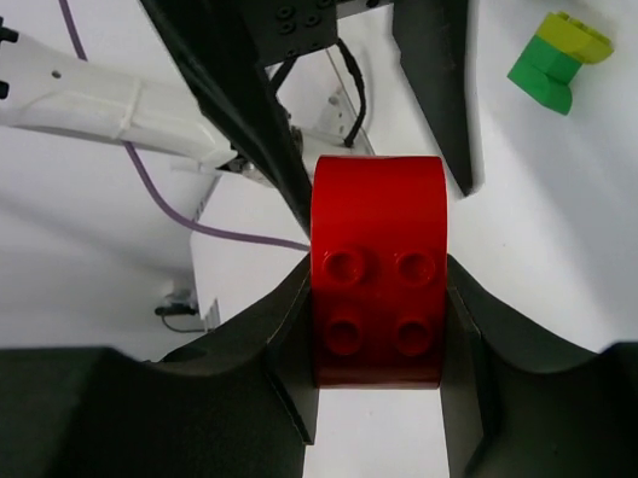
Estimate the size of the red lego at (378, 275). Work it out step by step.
Actual size ~ 5.5 cm
Endpoints: (378, 158), (378, 385)
Size in the image = 385 - 158 = 227 px
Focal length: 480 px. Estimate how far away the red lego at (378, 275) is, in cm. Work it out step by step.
Distance = focal length * actual size / size in the image = 480 * 5.5 / 227 = 11.6 cm
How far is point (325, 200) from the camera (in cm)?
11.1
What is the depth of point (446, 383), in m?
0.112
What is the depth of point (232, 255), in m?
0.884
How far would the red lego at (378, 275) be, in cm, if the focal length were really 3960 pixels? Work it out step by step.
Distance = focal length * actual size / size in the image = 3960 * 5.5 / 227 = 95.9 cm
